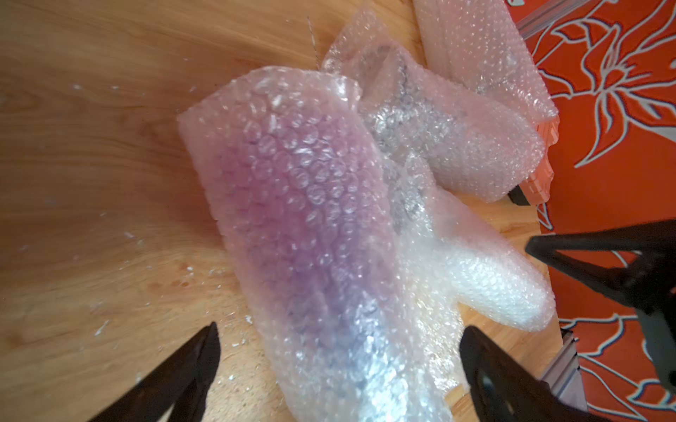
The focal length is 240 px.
[request] In which lateral direction, left or right, does the bubble wrap at 278,139 sit relative to the gripper?
[reply] left
[request] how far away is the bubble wrap at 278,139 from the camera in this shot
In m, please. Leave out the unit.
[reply] 0.118
